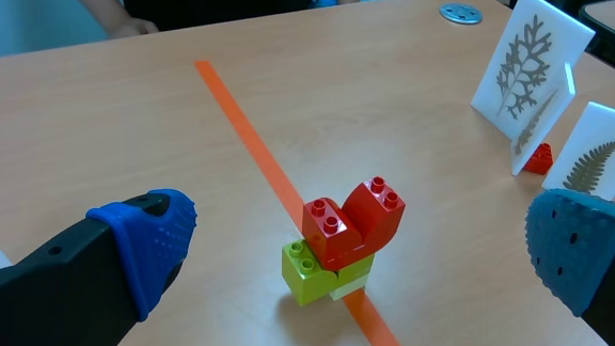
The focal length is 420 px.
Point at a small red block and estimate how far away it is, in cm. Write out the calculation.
Location: (537, 158)
Edges: (533, 173), (550, 148)
Apparent size = √((550 − 533)² + (173 − 148)²) = 30 px
Real size ≈ 3.3 cm
Distance = focal length × real size / apparent size = 420 × 3.3 / 30 = 46.2 cm
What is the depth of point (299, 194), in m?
0.405
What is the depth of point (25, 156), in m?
0.405
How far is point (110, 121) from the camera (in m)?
0.450
